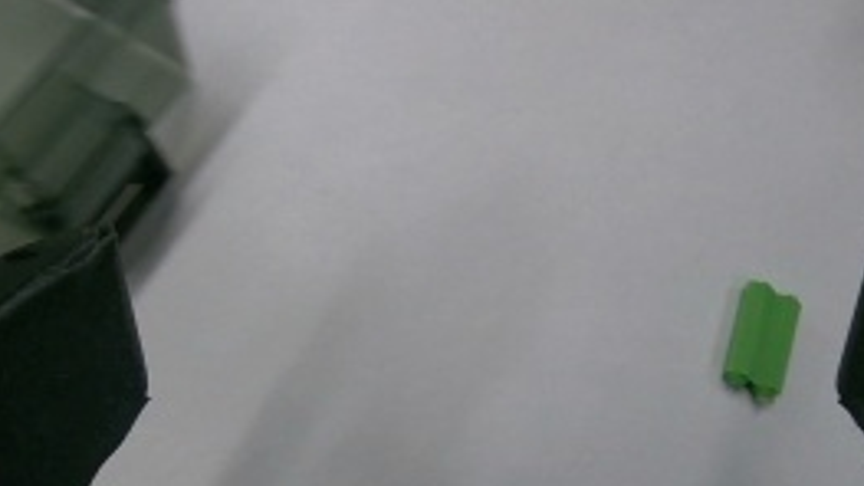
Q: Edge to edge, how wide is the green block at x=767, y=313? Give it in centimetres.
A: 1.3 centimetres.
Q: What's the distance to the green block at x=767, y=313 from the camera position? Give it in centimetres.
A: 16.3 centimetres.
